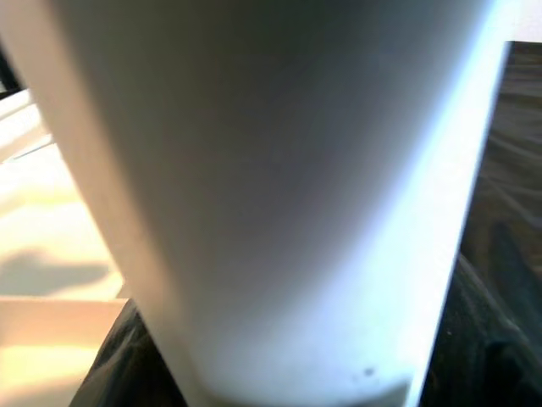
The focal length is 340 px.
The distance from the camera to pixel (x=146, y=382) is 6 centimeters.
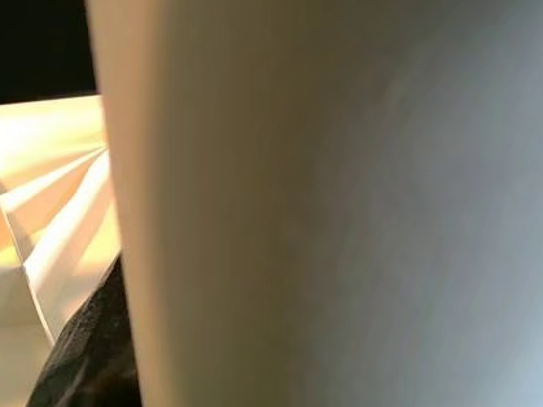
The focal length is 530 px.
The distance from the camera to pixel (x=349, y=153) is 5 centimeters.
